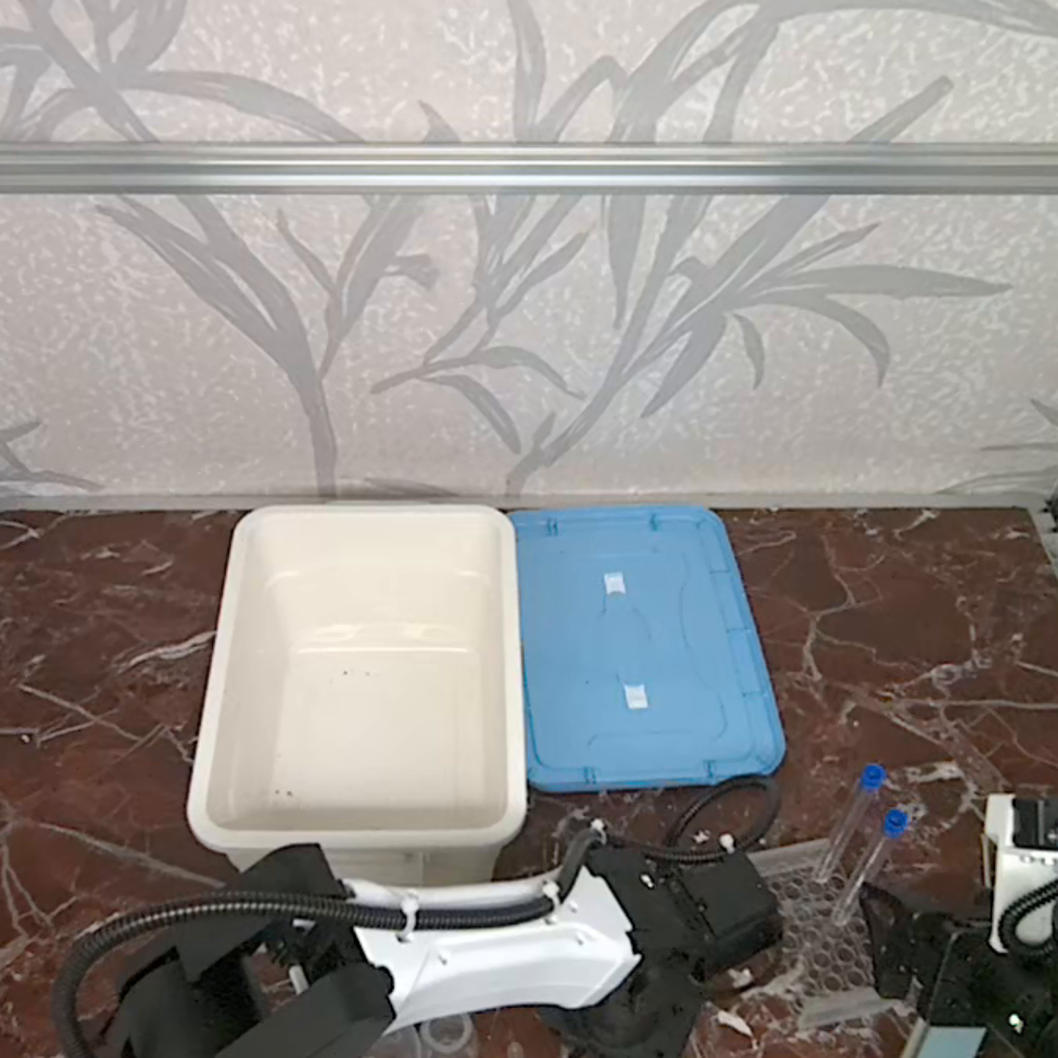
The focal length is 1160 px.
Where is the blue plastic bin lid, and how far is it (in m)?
(671, 686), 1.080 m
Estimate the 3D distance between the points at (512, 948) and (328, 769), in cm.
48.6
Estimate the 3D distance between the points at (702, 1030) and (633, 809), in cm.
19.5
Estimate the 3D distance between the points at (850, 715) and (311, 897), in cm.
70.7
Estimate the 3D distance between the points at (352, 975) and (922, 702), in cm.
76.5
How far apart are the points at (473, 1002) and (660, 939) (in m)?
0.118
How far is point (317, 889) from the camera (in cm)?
51.5
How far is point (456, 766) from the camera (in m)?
1.028
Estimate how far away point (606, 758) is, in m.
1.029
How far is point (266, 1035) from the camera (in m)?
0.487
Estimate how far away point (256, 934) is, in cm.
50.3
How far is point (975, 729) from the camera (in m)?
1.065
